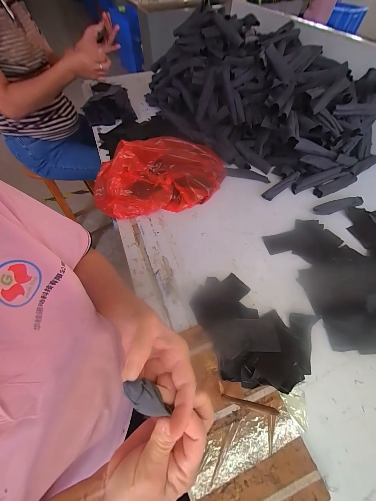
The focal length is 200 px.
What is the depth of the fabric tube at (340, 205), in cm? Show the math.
Endpoints: (313, 212), (362, 198)
True span ≈ 14.5 cm
Span in pixels = √((362 - 313)² + (212 - 198)²) = 51 px
Distance = focal length × true span / span in pixels = 200 × 14.5 / 51 = 56.9 cm
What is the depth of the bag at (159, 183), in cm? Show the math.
Endpoints: (95, 183), (225, 172)
True span ≈ 37.0 cm
Span in pixels = √((225 - 95)² + (183 - 172)²) = 130 px
Distance = focal length × true span / span in pixels = 200 × 37.0 / 130 = 56.9 cm
